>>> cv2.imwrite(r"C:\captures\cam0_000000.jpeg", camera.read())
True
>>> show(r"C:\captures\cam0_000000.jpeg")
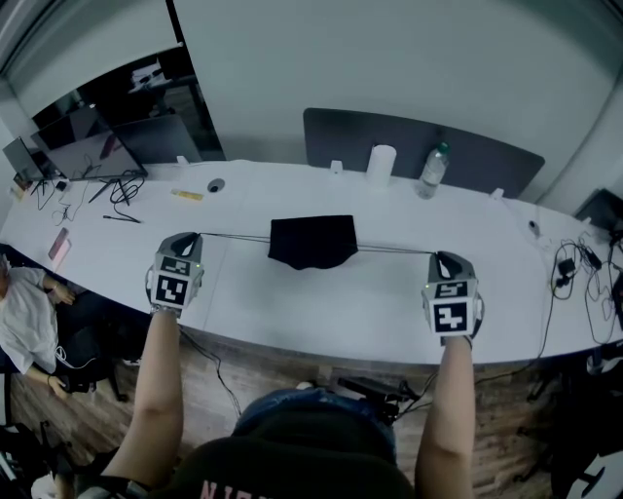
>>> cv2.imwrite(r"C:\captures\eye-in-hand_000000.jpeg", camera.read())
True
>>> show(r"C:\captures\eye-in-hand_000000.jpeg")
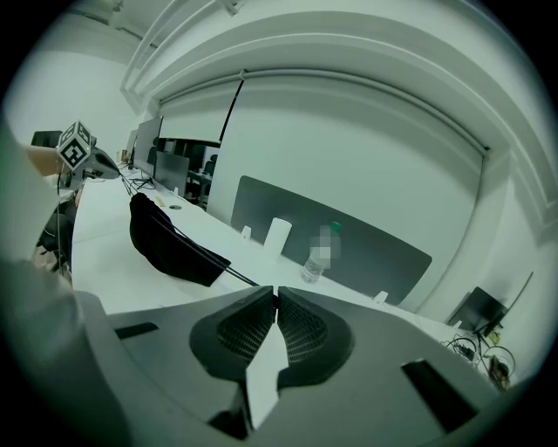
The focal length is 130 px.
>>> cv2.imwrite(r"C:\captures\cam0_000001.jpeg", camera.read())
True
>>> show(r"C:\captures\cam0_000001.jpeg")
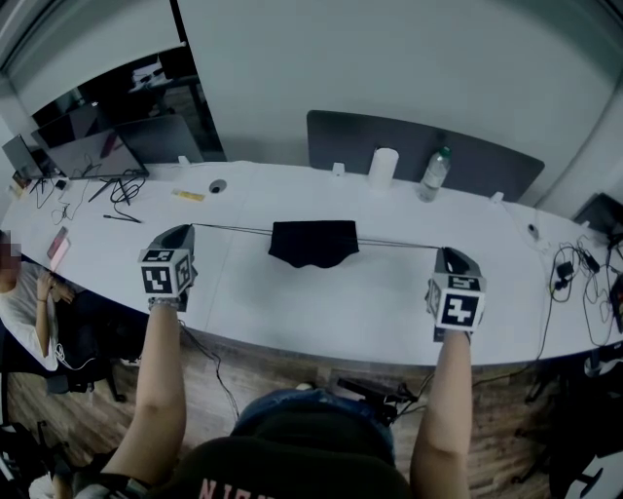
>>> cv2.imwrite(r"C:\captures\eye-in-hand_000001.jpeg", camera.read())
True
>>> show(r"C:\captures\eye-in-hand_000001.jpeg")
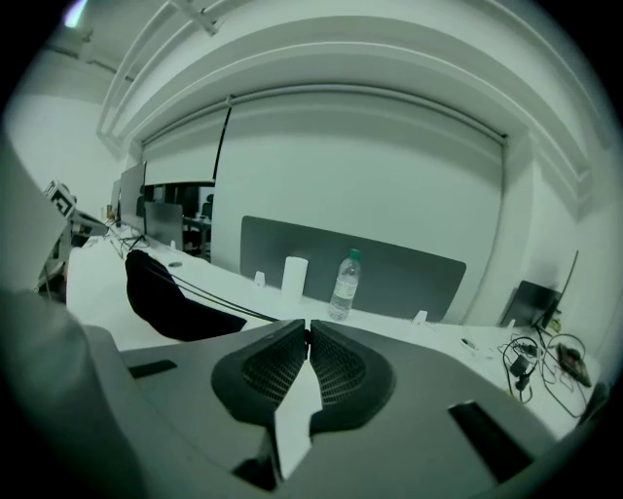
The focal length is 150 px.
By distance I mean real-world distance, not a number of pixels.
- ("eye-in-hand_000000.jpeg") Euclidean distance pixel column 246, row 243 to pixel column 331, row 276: 14 in
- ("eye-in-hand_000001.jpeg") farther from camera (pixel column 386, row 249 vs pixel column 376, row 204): Pixel column 376, row 204
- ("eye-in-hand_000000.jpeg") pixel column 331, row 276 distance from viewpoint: 18 in
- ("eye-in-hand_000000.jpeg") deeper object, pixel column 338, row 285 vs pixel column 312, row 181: Pixel column 312, row 181
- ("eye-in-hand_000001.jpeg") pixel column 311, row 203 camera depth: 27 in
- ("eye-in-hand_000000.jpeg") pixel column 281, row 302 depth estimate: 4 in
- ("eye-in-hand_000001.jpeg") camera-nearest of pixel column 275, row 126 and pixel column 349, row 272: Pixel column 349, row 272
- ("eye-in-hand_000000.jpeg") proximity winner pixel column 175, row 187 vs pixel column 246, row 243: Pixel column 246, row 243
